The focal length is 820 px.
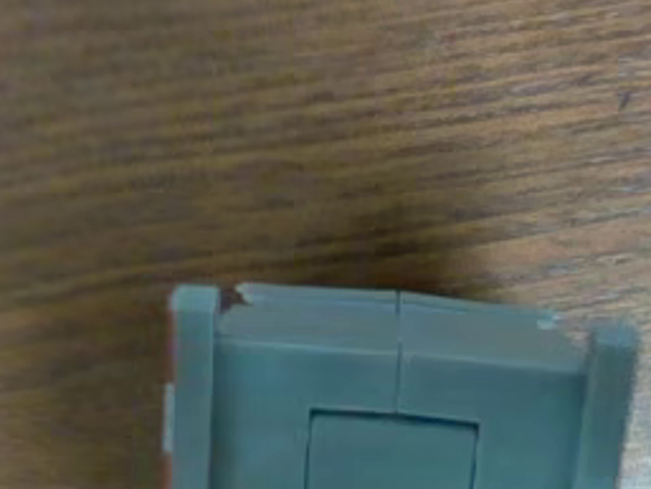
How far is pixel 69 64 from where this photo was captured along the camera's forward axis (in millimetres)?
146

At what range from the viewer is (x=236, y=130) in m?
0.14

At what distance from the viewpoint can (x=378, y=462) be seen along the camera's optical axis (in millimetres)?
84

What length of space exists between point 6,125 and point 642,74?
0.360 ft

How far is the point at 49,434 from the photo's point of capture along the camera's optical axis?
5.98 inches

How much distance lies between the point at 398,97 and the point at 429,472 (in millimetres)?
77

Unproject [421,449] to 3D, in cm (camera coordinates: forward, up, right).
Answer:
(8.4, -2.1, 1.0)

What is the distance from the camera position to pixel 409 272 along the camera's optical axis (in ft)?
0.47

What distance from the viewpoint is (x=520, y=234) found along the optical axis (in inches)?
5.65

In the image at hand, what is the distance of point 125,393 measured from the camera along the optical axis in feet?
0.49

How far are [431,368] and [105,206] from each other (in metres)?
0.08

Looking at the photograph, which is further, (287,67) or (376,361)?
(287,67)

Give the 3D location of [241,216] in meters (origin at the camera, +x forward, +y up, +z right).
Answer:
(0.146, 0.005, -0.014)

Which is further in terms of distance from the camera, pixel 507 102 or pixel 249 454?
pixel 507 102

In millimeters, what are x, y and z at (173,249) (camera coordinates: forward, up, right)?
(147, -1, -27)

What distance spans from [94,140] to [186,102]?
17mm

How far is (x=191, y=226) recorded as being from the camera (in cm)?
14.7

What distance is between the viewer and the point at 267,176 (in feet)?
0.48

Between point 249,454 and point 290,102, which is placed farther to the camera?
point 290,102

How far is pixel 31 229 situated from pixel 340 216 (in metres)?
0.06

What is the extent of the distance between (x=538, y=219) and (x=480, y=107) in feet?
0.07
